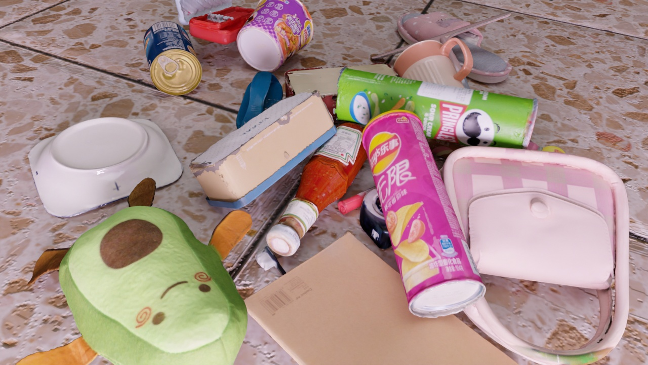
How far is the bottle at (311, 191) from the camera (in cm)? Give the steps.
Edge pixels: (362, 127), (271, 249)
Physical size across the line of sight ≈ 17.6 cm
Size in pixels = √((362 − 271)² + (249 − 127)²) = 152 px
Focal length ≈ 460 px
Depth = focal length × physical size / size in pixels = 460 × 17.6 / 152 = 53.3 cm
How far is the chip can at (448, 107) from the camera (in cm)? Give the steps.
Edge pixels: (337, 93), (534, 126)
Physical size across the line of sight ≈ 24.6 cm
Size in pixels = √((534 − 337)² + (126 − 93)²) = 200 px
Depth = focal length × physical size / size in pixels = 460 × 24.6 / 200 = 56.6 cm
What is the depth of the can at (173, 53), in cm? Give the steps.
Edge pixels: (156, 23), (185, 94)
Physical size across the line of sight ≈ 12.1 cm
Size in pixels = √((185 − 156)² + (94 − 23)²) = 77 px
Depth = focal length × physical size / size in pixels = 460 × 12.1 / 77 = 72.3 cm
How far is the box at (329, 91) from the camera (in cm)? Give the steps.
Edge pixels: (285, 81), (395, 75)
Physical size across the line of sight ≈ 16.2 cm
Size in pixels = √((395 − 285)² + (81 − 75)²) = 110 px
Depth = focal length × physical size / size in pixels = 460 × 16.2 / 110 = 67.7 cm
